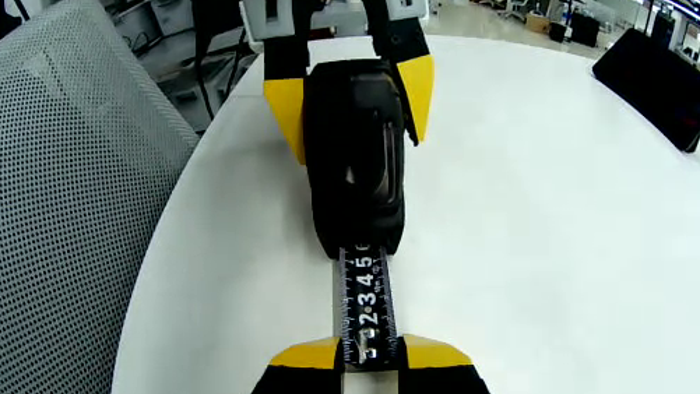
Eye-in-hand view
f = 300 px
Not the length, the width: how wide is the blade?
[A] 23mm
[B] 40mm
A
